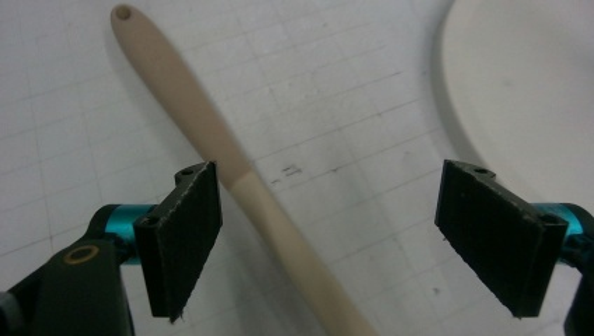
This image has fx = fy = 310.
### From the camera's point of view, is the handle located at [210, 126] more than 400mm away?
No

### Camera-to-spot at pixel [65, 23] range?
180mm

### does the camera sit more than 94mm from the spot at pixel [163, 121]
Yes

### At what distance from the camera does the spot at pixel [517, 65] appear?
164mm

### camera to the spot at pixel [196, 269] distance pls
78mm

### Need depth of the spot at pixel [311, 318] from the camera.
126mm

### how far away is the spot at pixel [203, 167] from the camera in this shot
90mm

